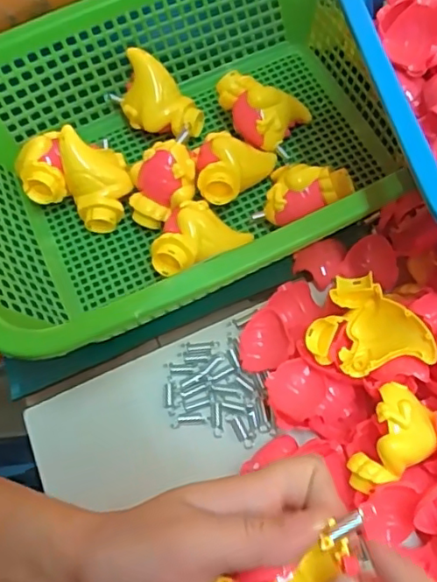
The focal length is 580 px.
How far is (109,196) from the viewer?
45.3 centimetres

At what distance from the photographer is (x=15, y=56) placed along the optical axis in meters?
0.462

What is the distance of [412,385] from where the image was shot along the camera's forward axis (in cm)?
34.2

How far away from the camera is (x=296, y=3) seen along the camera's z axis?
49.4 cm

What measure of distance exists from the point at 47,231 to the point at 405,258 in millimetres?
282

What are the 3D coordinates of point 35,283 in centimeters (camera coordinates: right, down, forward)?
(-12.8, -0.5, 43.9)

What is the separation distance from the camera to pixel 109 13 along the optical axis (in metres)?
0.466

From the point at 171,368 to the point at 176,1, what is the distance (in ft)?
0.964

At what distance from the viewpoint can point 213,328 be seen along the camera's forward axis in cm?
42.9

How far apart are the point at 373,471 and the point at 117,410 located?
18.1cm

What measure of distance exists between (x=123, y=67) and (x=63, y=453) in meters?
0.312

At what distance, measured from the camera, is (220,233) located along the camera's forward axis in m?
0.428

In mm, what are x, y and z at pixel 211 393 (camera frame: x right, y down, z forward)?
(-2, 72, 407)

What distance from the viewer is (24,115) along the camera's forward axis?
0.497 m

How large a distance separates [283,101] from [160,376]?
238 mm

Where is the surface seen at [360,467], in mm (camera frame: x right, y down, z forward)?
(87, 106, 336)

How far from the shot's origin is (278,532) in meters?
0.223
